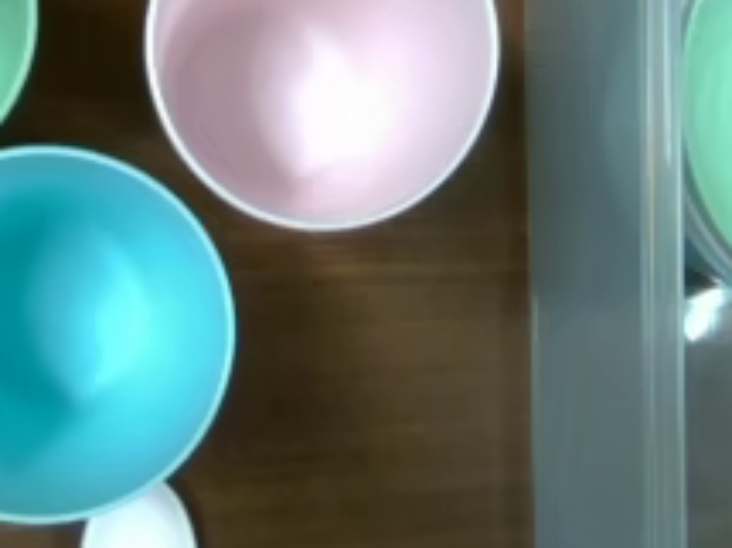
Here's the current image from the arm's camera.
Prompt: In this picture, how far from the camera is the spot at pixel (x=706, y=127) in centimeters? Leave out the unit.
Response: 33.4

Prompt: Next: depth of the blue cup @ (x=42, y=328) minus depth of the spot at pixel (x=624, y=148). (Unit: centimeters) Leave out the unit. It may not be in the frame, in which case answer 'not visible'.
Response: 4.0

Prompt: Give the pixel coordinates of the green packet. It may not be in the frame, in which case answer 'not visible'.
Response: not visible

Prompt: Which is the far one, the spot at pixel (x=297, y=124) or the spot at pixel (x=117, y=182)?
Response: spot at pixel (x=297, y=124)

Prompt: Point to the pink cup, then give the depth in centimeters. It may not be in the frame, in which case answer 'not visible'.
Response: (x=321, y=45), 31.3 centimeters

